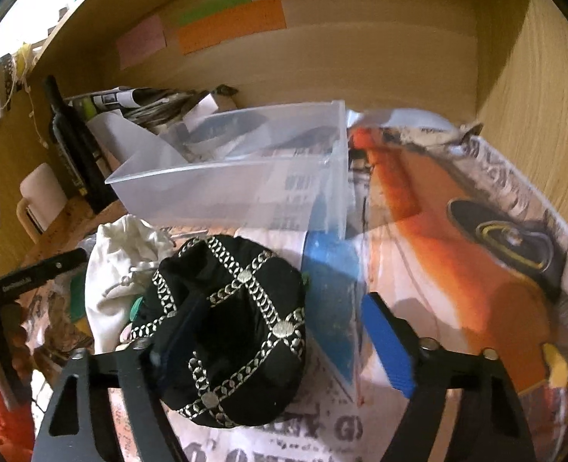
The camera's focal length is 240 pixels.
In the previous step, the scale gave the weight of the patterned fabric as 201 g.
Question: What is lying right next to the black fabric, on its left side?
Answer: A crumpled white cloth

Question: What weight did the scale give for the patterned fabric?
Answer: 201 g

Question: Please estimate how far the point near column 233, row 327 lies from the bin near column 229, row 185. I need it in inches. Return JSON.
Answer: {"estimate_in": 4.6}

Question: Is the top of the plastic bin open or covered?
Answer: Open

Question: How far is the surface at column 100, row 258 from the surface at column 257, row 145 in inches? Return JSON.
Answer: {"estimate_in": 10.7}

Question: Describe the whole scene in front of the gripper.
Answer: A cluttered work surface with a colourful printed covering sits inside a wooden enclosure. A plastic bin, some fabric and a dark bottle are on it, and coloured paper notes are stuck to the wood behind. Dark gripper fingers reach in from the bottom of the view.

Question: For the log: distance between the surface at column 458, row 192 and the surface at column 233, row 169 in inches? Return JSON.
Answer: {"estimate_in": 9.5}

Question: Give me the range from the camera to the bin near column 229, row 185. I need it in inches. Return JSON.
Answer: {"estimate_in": 7.3}

